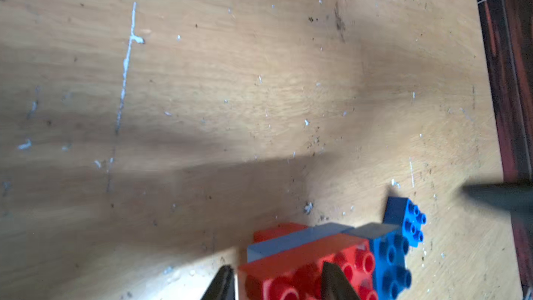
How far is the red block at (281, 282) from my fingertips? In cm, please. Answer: 0.9 cm
